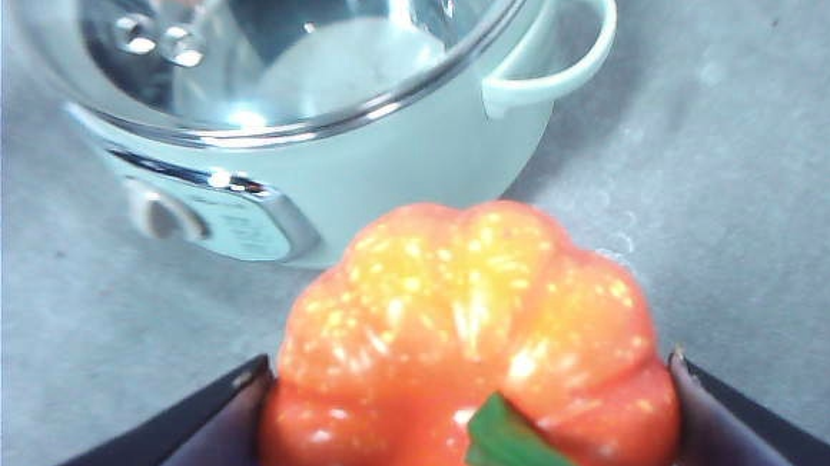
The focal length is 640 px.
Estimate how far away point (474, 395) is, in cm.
10.5
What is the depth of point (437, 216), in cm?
12.3
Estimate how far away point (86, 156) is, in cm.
41.9
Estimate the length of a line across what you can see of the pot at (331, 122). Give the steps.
True size ≈ 21.3 cm
Edge pixels: (65, 87), (578, 87)
Size in pixels = 578 - 65 = 513 px
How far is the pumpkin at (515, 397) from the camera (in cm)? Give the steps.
True size ≈ 7.2 cm
Edge pixels: (271, 397), (674, 397)
Size in pixels = 674 - 271 = 403 px
Distance = focal length · true size / size in pixels = 640 · 7.2 / 403 = 11.4 cm
